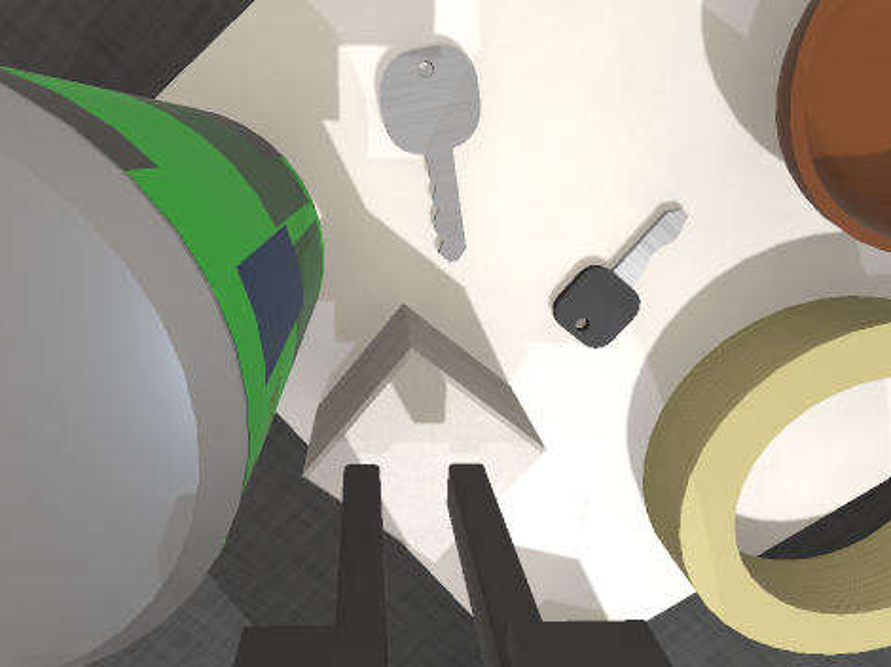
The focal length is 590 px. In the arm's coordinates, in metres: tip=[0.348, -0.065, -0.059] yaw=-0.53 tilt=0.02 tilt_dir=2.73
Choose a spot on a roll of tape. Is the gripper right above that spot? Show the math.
Roll of tape: pixel (763, 396)
Spot straight below the gripper: (409, 449)
Gap right in the picture ≈ 0.093 m
Gap up in the picture ≈ 0.006 m
Picture right, in the arm's axes = (cos(yaw), sin(yaw)) = (cos(-0.53), sin(-0.53)) = (0.863, -0.506)
Picture up, in the arm's axes = (-sin(yaw), cos(yaw)) = (0.506, 0.863)
Move = gap right · picture right + gap up · picture up = 0.093 · (0.863, -0.506) + 0.006 · (0.506, 0.863) = (0.083, -0.042) m
Goal = tip + move = (0.348, -0.065) + (0.083, -0.042) = (0.431, -0.107) m
Length of the move = √(0.083² + (-0.042)²) = 0.093 m
Lined up (within 0.02 m)? 0.093 ≥ 0.02, so no
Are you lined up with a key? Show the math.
Key: pixel (613, 287)
Spot straight below the gripper: (409, 449)
Gap right in the picture ≈ 0.059 m
Gap up in the picture ≈ 0.030 m
Picture right, in the arm's axes = (cos(yaw), sin(yaw)) = (cos(-0.53), sin(-0.53)) = (0.863, -0.506)
Picture up, in the arm's axes = (-sin(yaw), cos(yaw)) = (0.506, 0.863)
Move = gap right · picture right + gap up · picture up = 0.059 · (0.863, -0.506) + 0.030 · (0.506, 0.863) = (0.066, -0.004) m
Goal = tip + move = (0.348, -0.065) + (0.066, -0.004) = (0.414, -0.069) m
Length of the move = √(0.066² + (-0.004)²) = 0.066 m
Lined up (within 0.02 m)? 0.066 ≥ 0.02, so no
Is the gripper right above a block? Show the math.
Block: pixel (419, 429)
Spot straight below the gripper: (409, 449)
Gap right in the picture ≈ 0.003 m
Gap up in the picture ≈ 0.005 m
Picture right, in the arm's axes = (cos(yaw), sin(yaw)) = (cos(-0.53), sin(-0.53)) = (0.863, -0.506)
Picture up, in the arm's axes = (-sin(yaw), cos(yaw)) = (0.506, 0.863)
Move = gap right · picture right + gap up · picture up = 0.003 · (0.863, -0.506) + 0.005 · (0.506, 0.863) = (0.005, 0.003) m
Goal = tip + move = (0.348, -0.065) + (0.005, 0.003) = (0.353, -0.062) m
Length of the move = √(0.005² + 0.003²) = 0.006 m
Lined up (within 0.02 m)? 0.006 < 0.02, so yes
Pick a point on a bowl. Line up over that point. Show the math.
Bowl: pixel (888, 120)
Spot straight below the gripper: (409, 449)
Gap right in the picture ≈ 0.122 m
Gap up in the picture ≈ 0.074 m
Picture right, in the arm's axes = (cos(yaw), sin(yaw)) = (cos(-0.53), sin(-0.53)) = (0.863, -0.506)
Picture up, in the arm's axes = (-sin(yaw), cos(yaw)) = (0.506, 0.863)
Move = gap right · picture right + gap up · picture up = 0.122 · (0.863, -0.506) + 0.074 · (0.506, 0.863) = (0.143, 0.002) m
Goal = tip + move = (0.348, -0.065) + (0.143, 0.002) = (0.491, -0.063) m
Length of the move = √(0.143² + 0.002²) = 0.143 m
Lined up before the move (within 0.02 m)? 0.143 ≥ 0.02, so no
